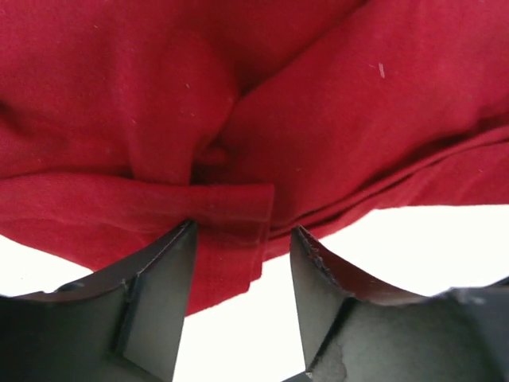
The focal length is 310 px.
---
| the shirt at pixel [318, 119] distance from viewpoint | 13 cm |
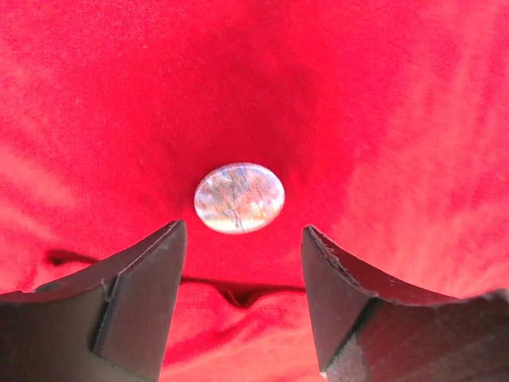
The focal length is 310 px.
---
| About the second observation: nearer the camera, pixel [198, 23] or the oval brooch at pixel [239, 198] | pixel [198, 23] |
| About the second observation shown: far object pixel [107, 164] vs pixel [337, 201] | pixel [337, 201] |
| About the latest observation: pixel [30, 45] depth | 10 cm |
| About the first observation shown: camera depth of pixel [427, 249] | 28 cm |
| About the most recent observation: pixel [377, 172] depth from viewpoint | 16 cm |
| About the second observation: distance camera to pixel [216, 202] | 15 cm |
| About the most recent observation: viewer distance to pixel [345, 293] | 8 cm |
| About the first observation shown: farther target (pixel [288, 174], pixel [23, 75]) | pixel [288, 174] |
